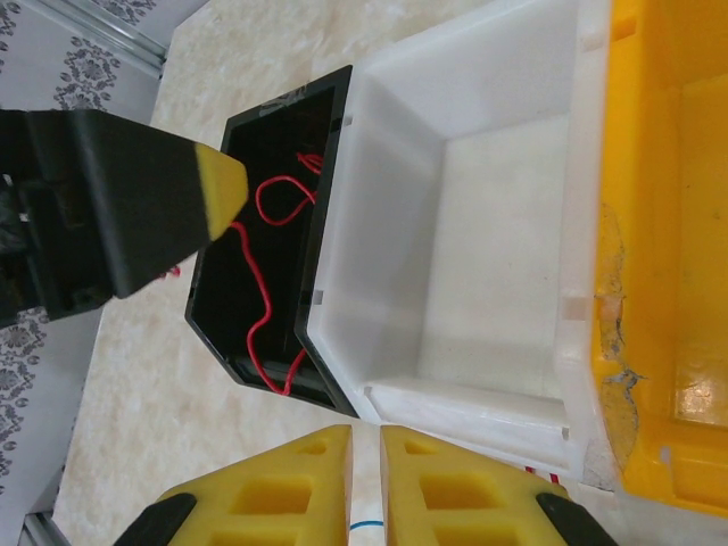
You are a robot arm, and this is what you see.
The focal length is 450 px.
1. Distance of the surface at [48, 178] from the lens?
12.9 centimeters
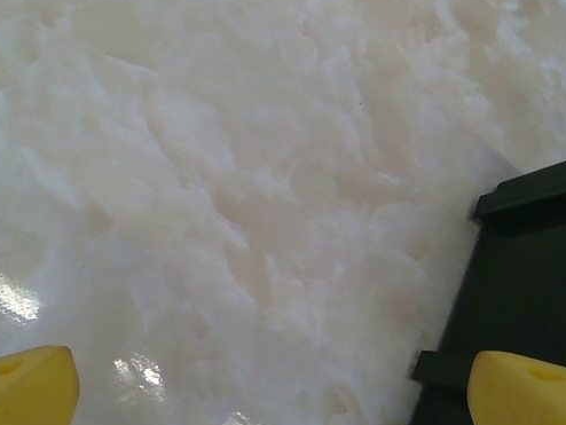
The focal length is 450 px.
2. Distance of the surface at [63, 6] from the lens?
18.0 centimeters
